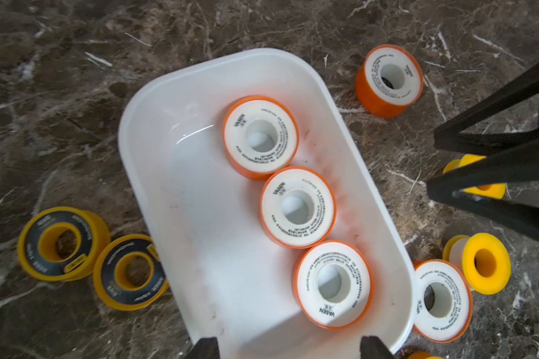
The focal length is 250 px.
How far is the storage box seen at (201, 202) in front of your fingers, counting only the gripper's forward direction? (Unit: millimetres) It's 148mm.
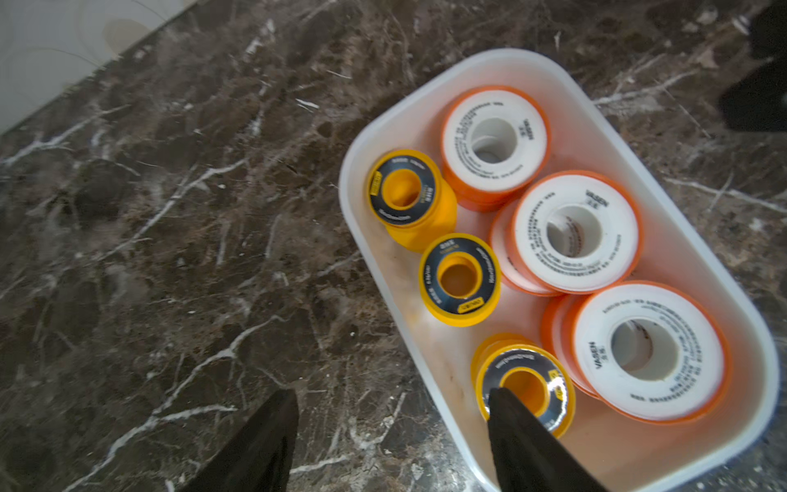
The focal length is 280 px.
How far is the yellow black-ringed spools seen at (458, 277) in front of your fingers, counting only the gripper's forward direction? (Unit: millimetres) It's 104mm.
